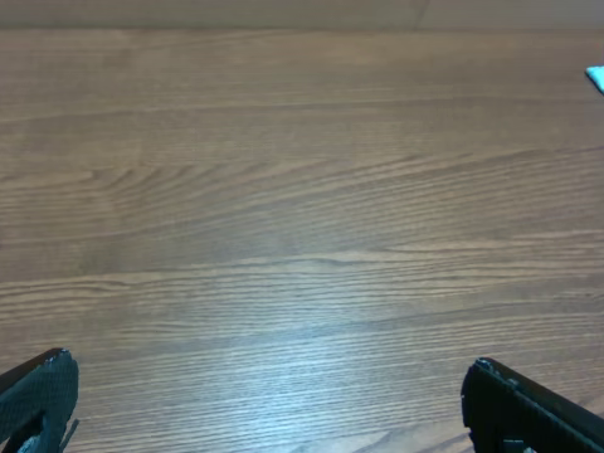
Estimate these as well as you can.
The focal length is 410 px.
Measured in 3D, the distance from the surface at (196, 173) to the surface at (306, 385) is 24 centimeters.
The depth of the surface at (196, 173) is 43 centimeters.
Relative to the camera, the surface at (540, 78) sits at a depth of 62 centimeters.
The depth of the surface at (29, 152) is 41 centimeters.
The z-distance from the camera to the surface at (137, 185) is 41 centimeters.
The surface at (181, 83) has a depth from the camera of 50 centimeters.
